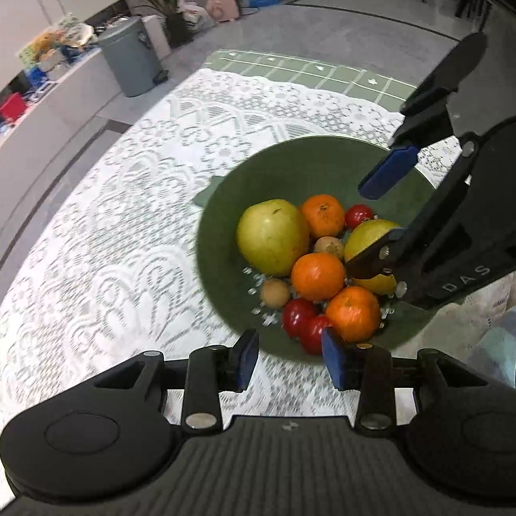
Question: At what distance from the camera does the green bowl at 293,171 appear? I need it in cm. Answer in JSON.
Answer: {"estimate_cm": 27.4}

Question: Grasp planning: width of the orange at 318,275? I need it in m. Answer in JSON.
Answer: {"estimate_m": 0.044}

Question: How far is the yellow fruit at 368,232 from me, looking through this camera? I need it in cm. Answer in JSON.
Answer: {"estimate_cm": 23.5}

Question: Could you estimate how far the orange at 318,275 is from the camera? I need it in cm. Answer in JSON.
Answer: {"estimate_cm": 23.6}

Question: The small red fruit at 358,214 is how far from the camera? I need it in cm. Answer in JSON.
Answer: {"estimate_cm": 27.7}

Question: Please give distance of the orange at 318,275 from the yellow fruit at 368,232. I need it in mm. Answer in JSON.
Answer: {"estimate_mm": 54}

